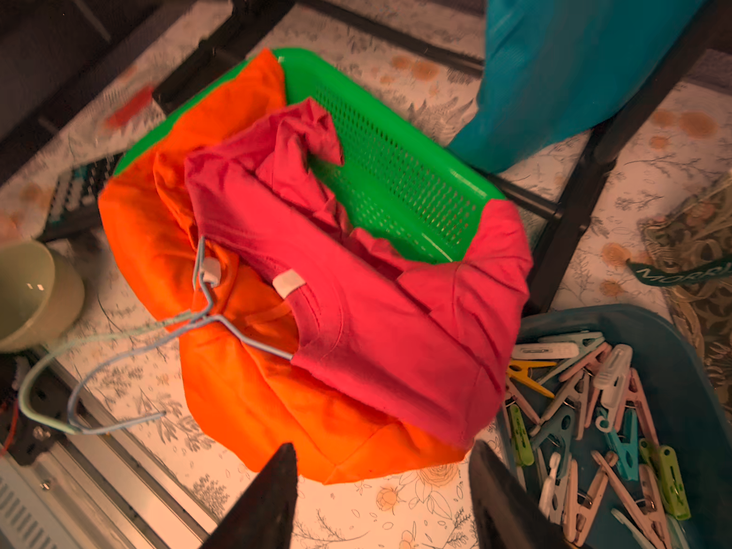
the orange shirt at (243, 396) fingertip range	16.1 cm
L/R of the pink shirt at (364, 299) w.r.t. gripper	left
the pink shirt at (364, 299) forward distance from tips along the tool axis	16.4 cm
